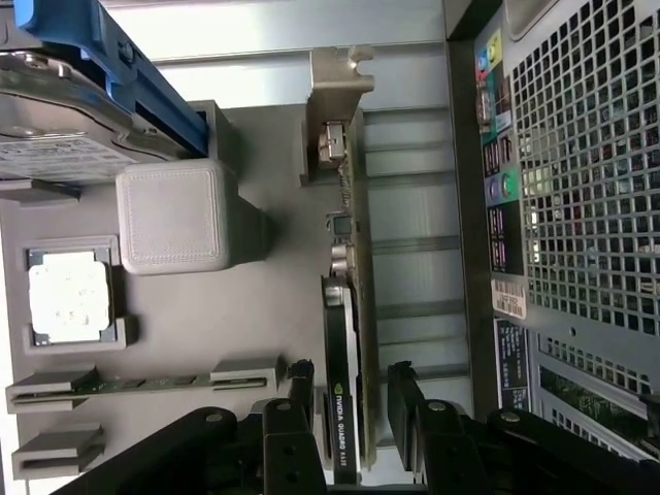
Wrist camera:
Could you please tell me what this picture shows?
It shows a gripper above a grey holder with computer parts in it, next to a computer case with a perforated metal panel.

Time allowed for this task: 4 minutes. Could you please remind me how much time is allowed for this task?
4 minutes

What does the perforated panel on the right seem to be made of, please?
Metal

How far is the gpu at (344,351) located from the grey parts tray at (257,321), in mm? Leave out the unit.
90

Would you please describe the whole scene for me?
A grey holder carries several computer parts, including a graphics card standing on edge, a processor chip and a drive with a blue bracket. Black gripper fingers reach in from the bottom, on either side of the card. On the right is a computer case with colourful ports and a metal grille.

